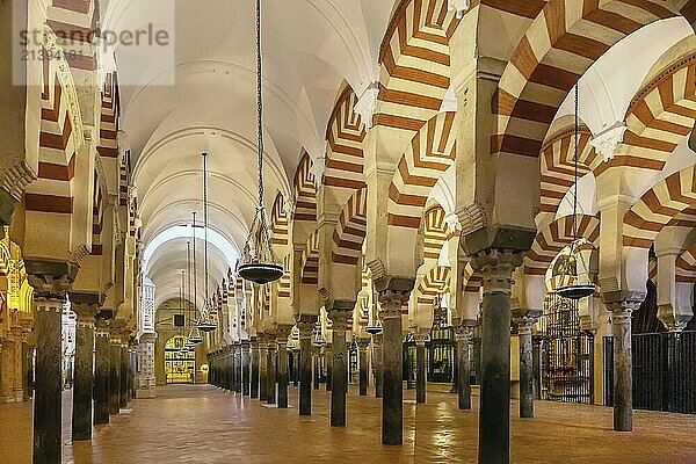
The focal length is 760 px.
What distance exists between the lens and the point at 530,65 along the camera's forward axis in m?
5.28

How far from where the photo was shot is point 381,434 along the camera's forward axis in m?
8.21

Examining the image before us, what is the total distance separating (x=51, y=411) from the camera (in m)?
6.07

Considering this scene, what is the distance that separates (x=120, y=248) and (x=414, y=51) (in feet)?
21.0

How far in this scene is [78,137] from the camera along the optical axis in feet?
22.0

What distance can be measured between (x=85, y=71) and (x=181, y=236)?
18834mm

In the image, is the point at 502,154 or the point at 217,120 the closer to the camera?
the point at 502,154

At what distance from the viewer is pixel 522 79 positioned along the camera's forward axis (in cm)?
531

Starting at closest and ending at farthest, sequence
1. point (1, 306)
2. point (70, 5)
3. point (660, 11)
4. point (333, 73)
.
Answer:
point (660, 11)
point (70, 5)
point (333, 73)
point (1, 306)

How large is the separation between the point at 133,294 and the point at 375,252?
816 centimetres

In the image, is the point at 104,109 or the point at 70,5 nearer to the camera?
the point at 70,5

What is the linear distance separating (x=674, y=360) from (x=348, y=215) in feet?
21.1

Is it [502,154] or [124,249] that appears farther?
[124,249]

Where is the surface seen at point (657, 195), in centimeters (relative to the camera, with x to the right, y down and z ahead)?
(383, -45, 938)

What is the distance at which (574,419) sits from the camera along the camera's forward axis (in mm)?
10422

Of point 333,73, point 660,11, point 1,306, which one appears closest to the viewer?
point 660,11

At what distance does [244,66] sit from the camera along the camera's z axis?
11492mm

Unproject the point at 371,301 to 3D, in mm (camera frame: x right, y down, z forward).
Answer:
(562, 1631, 17891)

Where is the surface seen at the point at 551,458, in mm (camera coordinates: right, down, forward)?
(1704, 1898, 6336)

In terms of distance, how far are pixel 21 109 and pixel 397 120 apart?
14.7 feet

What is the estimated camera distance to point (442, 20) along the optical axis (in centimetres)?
698

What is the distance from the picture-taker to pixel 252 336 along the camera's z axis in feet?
63.8

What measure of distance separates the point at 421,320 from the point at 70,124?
10962 mm
